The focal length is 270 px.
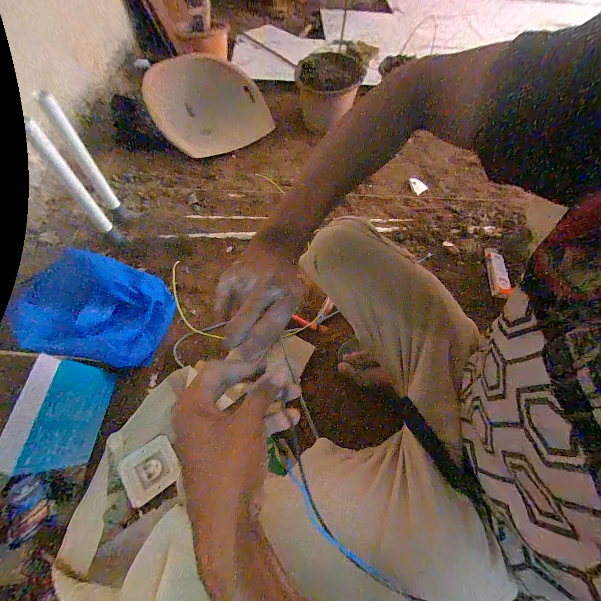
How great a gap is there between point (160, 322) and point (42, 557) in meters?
0.427

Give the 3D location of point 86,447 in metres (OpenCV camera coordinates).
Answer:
(-0.394, 0.270, 0.493)

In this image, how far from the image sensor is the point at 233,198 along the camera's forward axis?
92.2 centimetres

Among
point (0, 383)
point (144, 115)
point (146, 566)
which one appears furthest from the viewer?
point (144, 115)

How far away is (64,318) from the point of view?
0.560 m

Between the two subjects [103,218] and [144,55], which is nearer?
[103,218]

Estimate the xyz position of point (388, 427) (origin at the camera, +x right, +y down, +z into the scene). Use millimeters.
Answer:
(126, 182, 383)

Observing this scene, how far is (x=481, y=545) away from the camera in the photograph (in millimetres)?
274

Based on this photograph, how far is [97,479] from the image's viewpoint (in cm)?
46.5

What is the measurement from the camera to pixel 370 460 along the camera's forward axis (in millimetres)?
355

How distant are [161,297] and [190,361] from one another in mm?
190

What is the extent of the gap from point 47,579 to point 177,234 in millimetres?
715

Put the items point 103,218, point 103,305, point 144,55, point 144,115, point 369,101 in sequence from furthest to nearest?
point 144,115 → point 144,55 → point 103,218 → point 103,305 → point 369,101

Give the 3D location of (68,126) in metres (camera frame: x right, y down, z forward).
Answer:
(-0.499, -0.374, 0.577)

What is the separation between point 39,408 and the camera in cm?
49.8

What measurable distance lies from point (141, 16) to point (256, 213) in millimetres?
537

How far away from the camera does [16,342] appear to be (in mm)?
499

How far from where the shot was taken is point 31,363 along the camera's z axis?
19.98 inches

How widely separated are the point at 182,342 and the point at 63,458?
0.929 ft

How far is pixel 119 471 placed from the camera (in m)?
0.488

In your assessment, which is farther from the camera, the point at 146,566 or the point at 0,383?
the point at 0,383

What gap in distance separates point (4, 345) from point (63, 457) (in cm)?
23.1

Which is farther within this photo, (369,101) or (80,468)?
(80,468)
